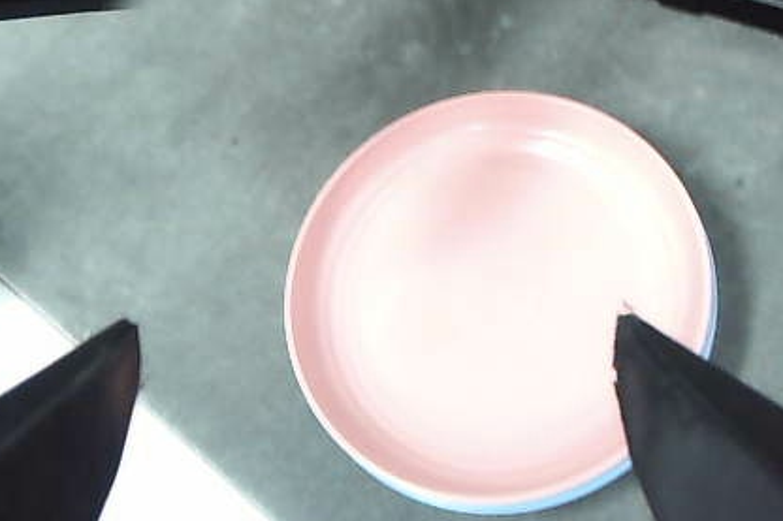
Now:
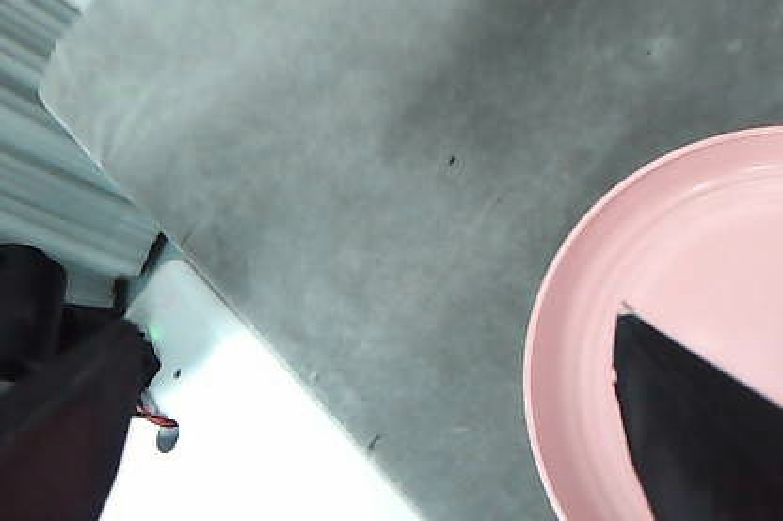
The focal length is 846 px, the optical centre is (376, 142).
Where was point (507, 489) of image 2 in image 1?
[265, 407]
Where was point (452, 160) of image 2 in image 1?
[235, 142]
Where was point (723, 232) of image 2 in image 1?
[451, 183]
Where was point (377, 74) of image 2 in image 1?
[168, 70]
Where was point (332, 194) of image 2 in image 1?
[118, 174]
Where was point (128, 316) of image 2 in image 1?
out of view
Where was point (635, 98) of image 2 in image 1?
[390, 88]
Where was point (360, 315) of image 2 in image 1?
[139, 276]
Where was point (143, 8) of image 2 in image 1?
out of view
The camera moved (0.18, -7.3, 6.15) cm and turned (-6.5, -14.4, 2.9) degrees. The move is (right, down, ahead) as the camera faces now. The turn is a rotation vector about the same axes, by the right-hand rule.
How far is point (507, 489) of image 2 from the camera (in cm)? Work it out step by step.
Match in image 1: (265, 407)
Lens distortion: small
Without the rotation = (265, 407) rotated by (6.5, 14.4, -2.9) degrees = (490, 304)
Disparity in y = 304 − 489 = -185 px
Pixels from centre = 304 − 142 = 162 px
Depth = (focal length × move down − pixels from centre × move ahead) ÷ disparity = (846 × (-7.3) − 162 × 6.15) ÷ (-185) = (-6175.8 − 996.3) ÷ (-185) = -7172.1 ÷ (-185) = 38.8 cm
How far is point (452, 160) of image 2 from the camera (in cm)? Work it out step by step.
Match in image 1: (235, 142)
Lens distortion: small
Without the rotation = (235, 142) rotated by (6.5, 14.4, -2.9) degrees = (447, 47)
Disparity in y = 47 − 160 = -113 px
Pixels from centre = 47 − 142 = -95 px
Depth = (focal length × move down − pixels from centre × move ahead) ÷ disparity = (846 × (-7.3) − (-95) × 6.15) ÷ (-113) = (-6175.8 − (-584.25)) ÷ (-113) = -5591.55 ÷ (-113) = 49.5 cm
